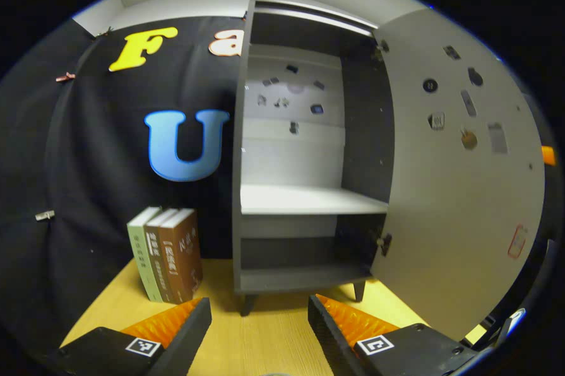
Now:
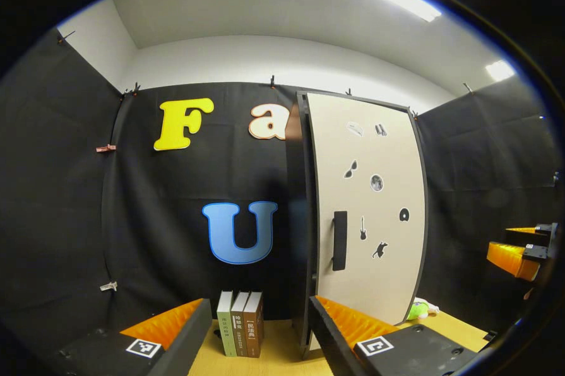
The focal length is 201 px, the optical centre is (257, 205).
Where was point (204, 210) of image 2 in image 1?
[147, 119]
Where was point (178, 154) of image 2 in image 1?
[132, 72]
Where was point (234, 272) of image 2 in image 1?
[174, 192]
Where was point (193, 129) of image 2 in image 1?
[151, 50]
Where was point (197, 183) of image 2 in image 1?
[145, 95]
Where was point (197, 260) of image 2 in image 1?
[137, 180]
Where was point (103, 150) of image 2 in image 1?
[62, 79]
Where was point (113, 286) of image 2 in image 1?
[50, 215]
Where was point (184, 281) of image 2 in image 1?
[121, 206]
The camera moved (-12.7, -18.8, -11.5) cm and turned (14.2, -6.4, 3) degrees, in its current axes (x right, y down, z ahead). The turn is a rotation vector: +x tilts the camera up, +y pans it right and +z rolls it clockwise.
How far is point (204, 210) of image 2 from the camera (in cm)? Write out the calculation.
Match in image 1: (147, 119)
Lens distortion: too large to triangulate
Estimated depth ≈ 83.8 cm
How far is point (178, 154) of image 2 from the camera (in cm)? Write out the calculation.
Match in image 1: (132, 72)
Lens distortion: too large to triangulate
Estimated depth ≈ 83.3 cm
